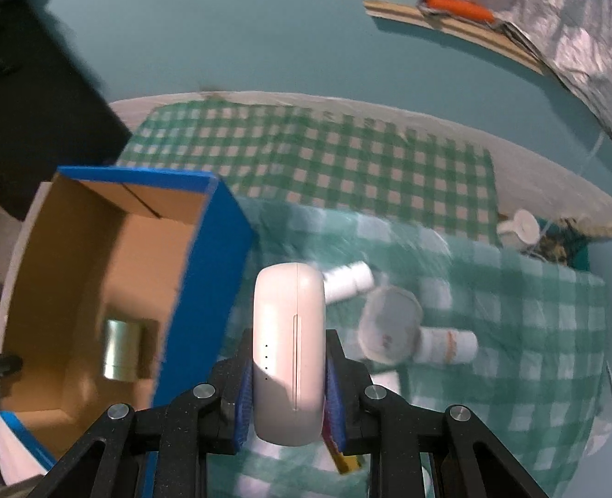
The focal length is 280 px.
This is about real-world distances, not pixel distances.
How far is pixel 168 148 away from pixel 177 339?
82.2 centimetres

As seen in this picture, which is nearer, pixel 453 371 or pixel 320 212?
pixel 453 371

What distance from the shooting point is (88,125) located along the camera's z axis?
80.6 cm

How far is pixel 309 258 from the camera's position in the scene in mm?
278

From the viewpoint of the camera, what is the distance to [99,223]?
30.2 cm

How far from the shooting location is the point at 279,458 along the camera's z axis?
0.214m

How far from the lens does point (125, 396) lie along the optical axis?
238 mm

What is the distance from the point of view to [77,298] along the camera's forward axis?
10.86 inches

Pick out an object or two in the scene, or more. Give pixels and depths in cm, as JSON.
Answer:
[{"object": "checked cloth", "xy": [509, 337], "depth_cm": 23.3}, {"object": "white case", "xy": [290, 351], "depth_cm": 9.4}]

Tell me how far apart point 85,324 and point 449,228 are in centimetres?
73.7

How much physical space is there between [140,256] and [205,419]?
28.7 centimetres

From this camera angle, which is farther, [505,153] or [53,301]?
[505,153]

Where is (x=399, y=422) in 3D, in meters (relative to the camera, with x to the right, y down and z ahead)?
(0.025, 0.044, 0.061)

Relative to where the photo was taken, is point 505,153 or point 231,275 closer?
point 231,275

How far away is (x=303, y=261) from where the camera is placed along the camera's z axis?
10.93 inches

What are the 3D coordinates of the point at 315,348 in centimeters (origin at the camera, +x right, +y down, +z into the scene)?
(0.4, 3.5, 9.7)

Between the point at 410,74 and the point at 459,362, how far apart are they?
64.5cm

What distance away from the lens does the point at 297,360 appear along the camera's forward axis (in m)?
0.094
